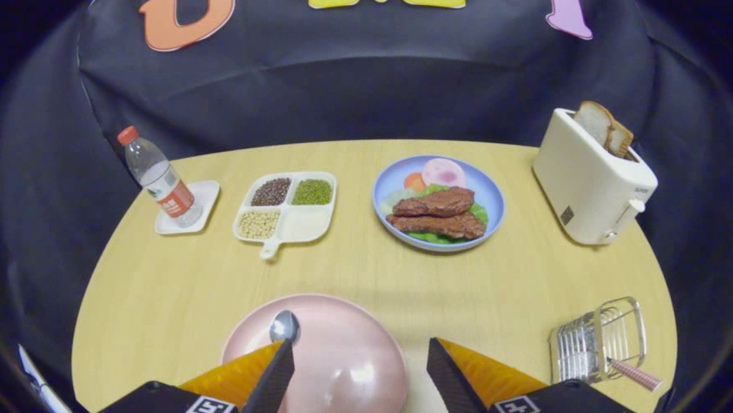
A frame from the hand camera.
1. How far is the pink plate at x=342, y=390 to the spot at x=349, y=281? Use inches. A rough figure will do. Reply in plain English.
It's about 6 inches.
2. How far away does the spot at x=422, y=138 sit from the point where this was shot? Use inches. A rough figure will do. Reply in plain English.
Somewhere near 27 inches.
3. Can you tell how far the spoon is from the camera? Use inches. A rough figure will do. Reply in plain English.
10 inches.
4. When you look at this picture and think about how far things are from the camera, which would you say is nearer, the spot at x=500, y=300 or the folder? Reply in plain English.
I can't see the folder here.
